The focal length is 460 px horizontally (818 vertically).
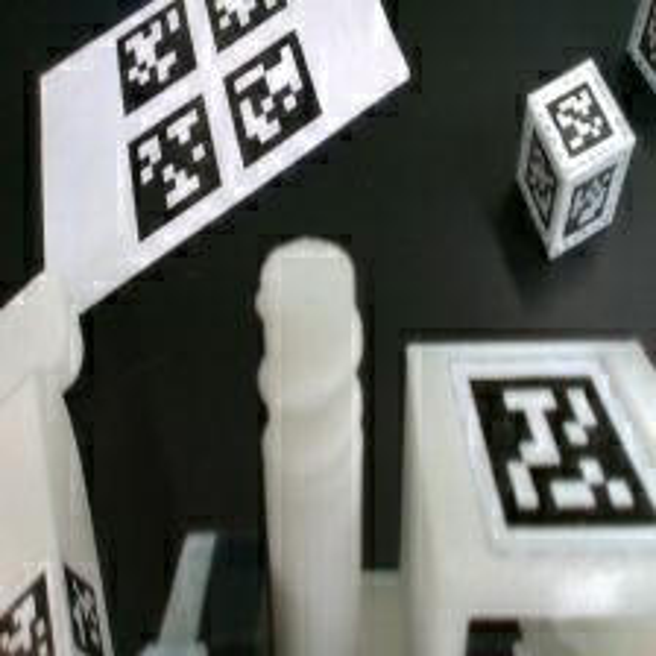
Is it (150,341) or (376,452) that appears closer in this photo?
(376,452)

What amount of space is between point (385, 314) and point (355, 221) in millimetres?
35

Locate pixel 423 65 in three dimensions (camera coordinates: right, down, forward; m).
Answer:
(0.050, -0.080, 0.256)

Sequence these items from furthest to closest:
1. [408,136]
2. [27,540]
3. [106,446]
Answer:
[408,136] → [106,446] → [27,540]

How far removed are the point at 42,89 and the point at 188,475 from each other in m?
0.210

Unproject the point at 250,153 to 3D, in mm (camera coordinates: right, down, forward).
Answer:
(-46, -53, 257)

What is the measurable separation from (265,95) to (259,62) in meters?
0.017

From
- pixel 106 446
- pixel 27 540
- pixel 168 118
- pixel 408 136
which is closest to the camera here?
pixel 27 540

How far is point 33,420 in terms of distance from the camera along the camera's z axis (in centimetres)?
18.8

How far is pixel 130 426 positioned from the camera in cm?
21.6

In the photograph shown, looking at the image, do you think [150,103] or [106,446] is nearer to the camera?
[106,446]

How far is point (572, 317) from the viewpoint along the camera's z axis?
19.6cm

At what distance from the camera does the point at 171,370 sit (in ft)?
0.728

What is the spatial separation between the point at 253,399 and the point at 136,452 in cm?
5.5

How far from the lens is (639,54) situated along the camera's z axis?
223 mm

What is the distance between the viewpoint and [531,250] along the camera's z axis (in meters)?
0.209

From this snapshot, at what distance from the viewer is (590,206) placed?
0.195 meters

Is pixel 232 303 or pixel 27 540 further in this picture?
pixel 232 303

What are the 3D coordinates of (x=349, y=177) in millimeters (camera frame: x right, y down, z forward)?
(9, -43, 241)

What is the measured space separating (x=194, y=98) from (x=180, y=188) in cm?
4.1

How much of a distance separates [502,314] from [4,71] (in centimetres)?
34.2

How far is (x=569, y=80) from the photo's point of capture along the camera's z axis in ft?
0.638

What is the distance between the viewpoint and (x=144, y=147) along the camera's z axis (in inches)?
10.76
